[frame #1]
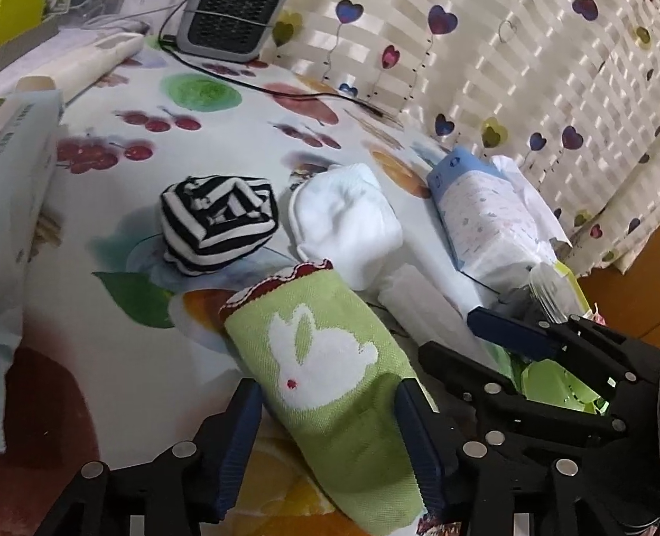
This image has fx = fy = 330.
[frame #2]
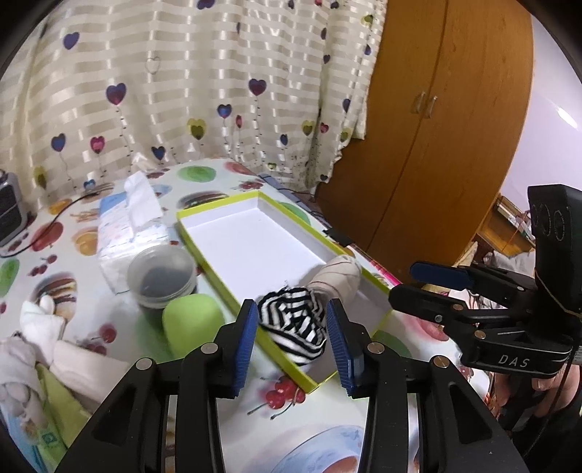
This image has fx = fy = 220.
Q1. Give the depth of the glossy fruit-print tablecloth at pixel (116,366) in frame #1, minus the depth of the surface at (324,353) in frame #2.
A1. -10.7 centimeters

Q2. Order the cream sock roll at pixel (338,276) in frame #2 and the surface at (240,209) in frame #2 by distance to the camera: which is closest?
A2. the cream sock roll at pixel (338,276) in frame #2

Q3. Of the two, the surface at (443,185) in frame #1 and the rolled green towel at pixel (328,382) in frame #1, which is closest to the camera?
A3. the rolled green towel at pixel (328,382) in frame #1

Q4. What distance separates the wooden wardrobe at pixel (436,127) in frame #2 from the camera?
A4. about 63.6 centimeters

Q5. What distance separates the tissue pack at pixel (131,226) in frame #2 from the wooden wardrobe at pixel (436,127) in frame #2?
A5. about 95.9 centimeters

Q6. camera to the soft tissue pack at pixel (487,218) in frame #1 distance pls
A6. about 24.0 centimeters

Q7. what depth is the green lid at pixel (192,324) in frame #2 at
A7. about 14.6 centimeters

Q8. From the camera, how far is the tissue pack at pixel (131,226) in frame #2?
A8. about 19.1 centimeters

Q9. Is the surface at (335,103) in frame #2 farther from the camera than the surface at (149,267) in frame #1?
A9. yes

